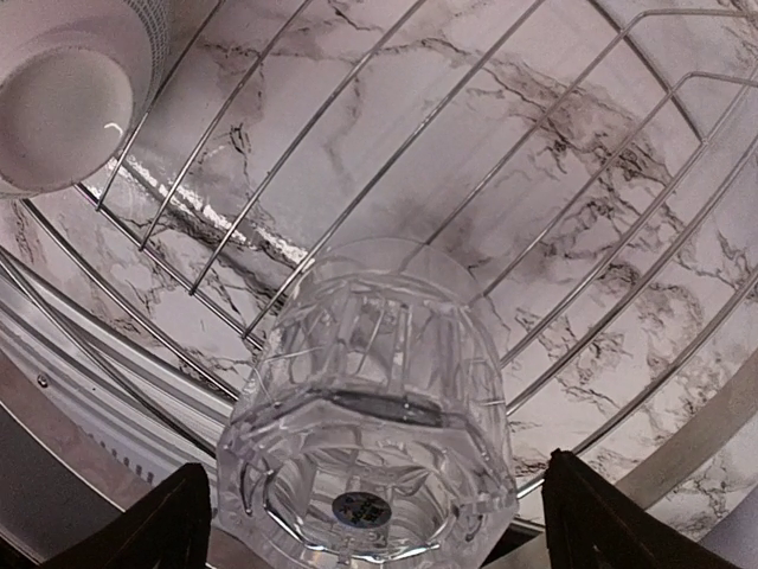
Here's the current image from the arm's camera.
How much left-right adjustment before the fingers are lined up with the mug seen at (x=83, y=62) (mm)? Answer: My estimate is 75 mm left.
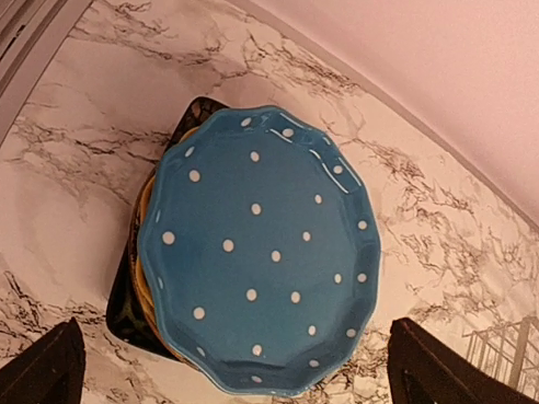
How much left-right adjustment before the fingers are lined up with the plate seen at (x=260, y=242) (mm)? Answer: My estimate is 17 mm right.
